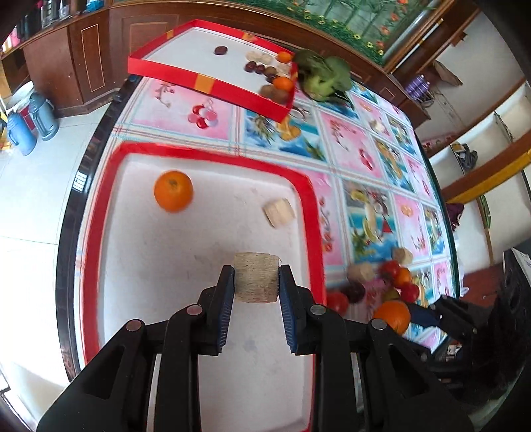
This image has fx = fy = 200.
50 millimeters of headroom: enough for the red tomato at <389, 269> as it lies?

yes

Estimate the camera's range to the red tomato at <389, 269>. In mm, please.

233 millimeters

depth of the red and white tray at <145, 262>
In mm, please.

155 millimeters

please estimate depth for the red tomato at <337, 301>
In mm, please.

185 millimeters

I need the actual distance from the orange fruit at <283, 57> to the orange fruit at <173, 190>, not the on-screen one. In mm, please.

407 millimeters

